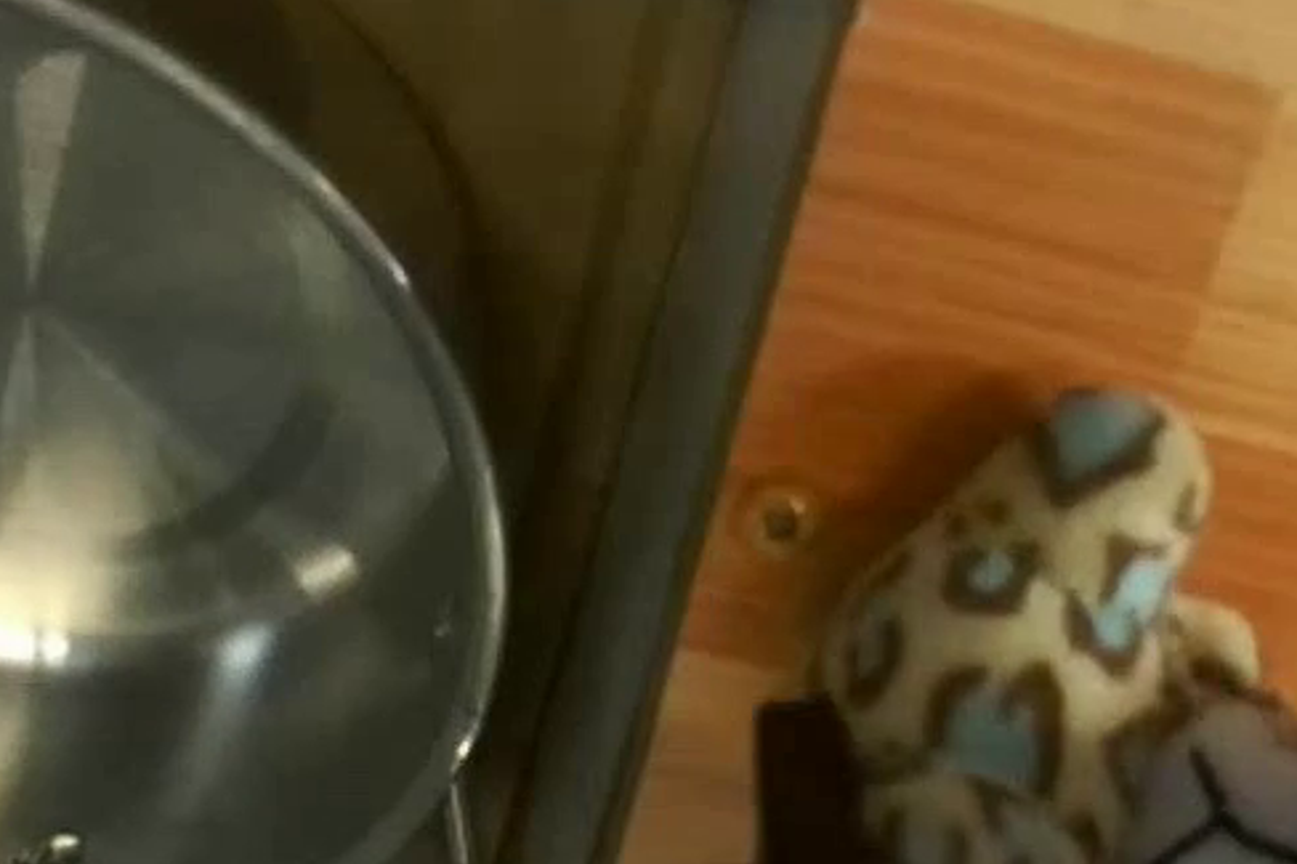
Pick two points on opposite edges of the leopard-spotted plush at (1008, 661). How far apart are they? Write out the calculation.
True size: about 2.8 cm
Endpoints: (866, 572), (1149, 751)
Size in the image = sqrt((1149 - 866)^2 + (751 - 572)^2) = 335 px
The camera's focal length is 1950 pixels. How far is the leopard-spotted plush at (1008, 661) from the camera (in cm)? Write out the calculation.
Depth = focal length * true size / size in the image = 1950 * 2.8 / 335 = 16.3 cm
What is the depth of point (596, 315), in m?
0.248
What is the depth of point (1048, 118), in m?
0.157
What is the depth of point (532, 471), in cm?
26.0
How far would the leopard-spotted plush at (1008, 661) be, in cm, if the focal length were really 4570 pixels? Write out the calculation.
Depth = focal length * true size / size in the image = 4570 * 2.8 / 335 = 38.2 cm
